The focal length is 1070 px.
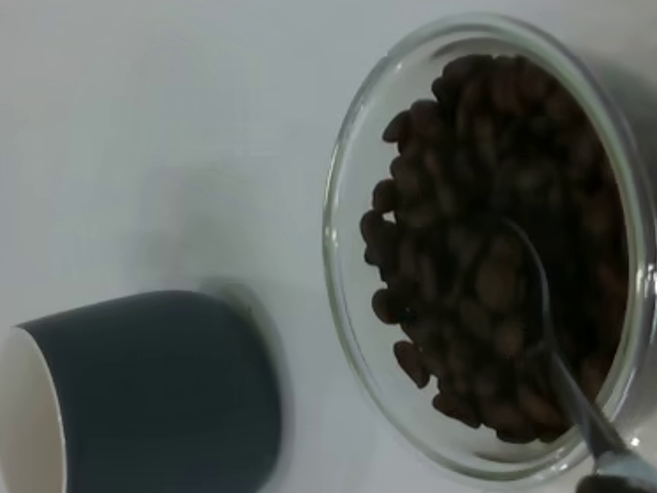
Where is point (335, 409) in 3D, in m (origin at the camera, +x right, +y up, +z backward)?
(0.002, -0.057, -0.376)

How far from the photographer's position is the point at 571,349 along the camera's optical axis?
0.197 meters

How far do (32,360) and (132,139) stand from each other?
143 millimetres

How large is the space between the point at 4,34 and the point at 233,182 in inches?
10.32

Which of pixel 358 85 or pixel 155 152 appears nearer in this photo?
pixel 358 85

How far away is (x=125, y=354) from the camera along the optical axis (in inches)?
14.63

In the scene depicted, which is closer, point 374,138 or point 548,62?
point 548,62

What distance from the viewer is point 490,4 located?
0.300 metres

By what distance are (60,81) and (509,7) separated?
0.316m

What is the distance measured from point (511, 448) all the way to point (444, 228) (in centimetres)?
4.7

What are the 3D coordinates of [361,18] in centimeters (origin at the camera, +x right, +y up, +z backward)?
(1.1, 7.3, -34.5)

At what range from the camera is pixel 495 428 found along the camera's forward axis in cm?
21.1

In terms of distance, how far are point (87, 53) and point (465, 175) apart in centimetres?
34.6

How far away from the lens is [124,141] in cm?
49.3

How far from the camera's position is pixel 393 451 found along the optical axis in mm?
352

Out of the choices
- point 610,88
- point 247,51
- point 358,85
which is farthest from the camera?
point 247,51

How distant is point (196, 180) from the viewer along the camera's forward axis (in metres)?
0.442

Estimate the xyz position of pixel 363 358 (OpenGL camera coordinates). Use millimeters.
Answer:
(8, -25, -236)

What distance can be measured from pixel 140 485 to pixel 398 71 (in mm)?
204

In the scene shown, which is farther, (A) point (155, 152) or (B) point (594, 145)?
(A) point (155, 152)

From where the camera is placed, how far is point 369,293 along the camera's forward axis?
24.0 centimetres

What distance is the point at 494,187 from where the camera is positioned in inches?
8.18

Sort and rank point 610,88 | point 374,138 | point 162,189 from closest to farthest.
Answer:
point 610,88, point 374,138, point 162,189
